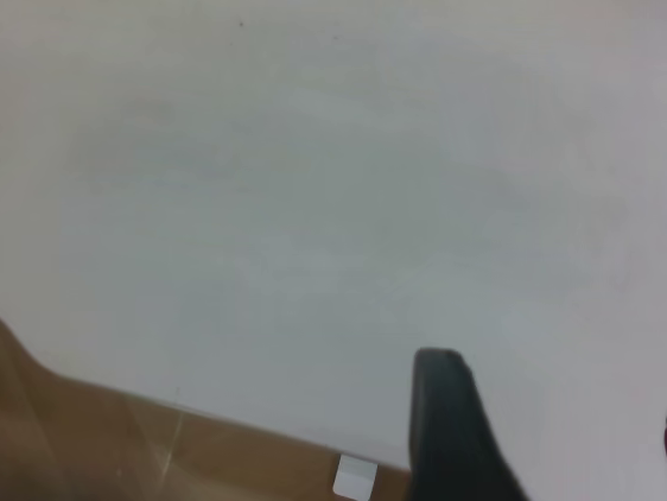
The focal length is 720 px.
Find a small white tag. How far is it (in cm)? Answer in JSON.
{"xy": [357, 477], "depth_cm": 38.9}
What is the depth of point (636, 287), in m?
0.433
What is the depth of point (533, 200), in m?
0.450
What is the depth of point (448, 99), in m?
0.474
